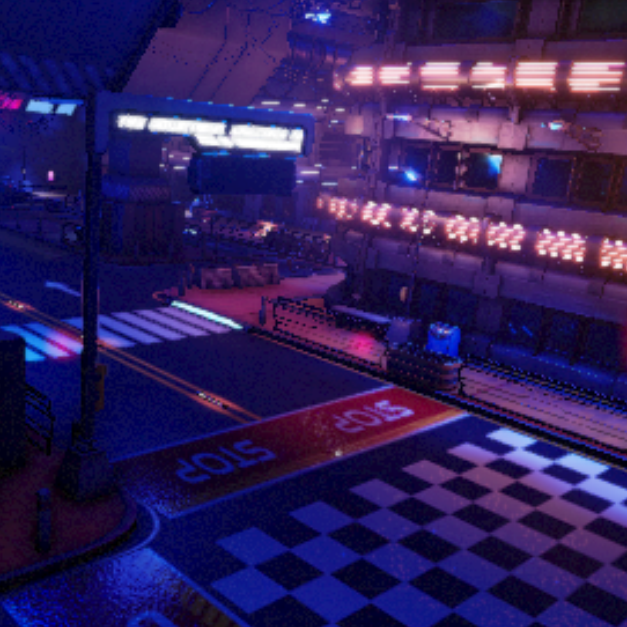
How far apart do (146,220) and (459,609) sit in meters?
30.7

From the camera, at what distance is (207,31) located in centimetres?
3545

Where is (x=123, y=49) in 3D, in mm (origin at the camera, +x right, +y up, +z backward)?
(-3512, 4747, -13327)

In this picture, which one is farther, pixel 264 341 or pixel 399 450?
pixel 264 341

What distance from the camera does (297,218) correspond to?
58226mm

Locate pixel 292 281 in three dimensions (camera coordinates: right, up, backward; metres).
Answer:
(-1.24, 1.48, -36.29)

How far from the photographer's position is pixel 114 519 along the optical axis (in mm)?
12718

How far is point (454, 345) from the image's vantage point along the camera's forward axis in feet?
82.4

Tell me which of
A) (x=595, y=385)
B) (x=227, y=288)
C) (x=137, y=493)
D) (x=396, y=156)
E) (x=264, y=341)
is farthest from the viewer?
(x=227, y=288)

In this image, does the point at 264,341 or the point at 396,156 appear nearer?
the point at 264,341

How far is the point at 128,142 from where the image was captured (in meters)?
38.1

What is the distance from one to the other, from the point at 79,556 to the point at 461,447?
10.2m

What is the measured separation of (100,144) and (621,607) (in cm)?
1153

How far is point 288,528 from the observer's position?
1363 centimetres

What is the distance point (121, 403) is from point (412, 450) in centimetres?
740

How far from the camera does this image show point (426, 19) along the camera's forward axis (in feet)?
86.7

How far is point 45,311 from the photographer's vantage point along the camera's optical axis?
26542mm

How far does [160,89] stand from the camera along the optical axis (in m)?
37.0

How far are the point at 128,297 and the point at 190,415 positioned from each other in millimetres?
12998

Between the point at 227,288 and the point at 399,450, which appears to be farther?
the point at 227,288

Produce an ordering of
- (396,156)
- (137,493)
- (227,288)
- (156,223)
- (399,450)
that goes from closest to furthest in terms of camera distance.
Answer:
(137,493) < (399,450) < (396,156) < (227,288) < (156,223)

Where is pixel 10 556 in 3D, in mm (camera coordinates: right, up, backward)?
(-4879, -3899, -11193)

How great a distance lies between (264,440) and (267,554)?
4913mm
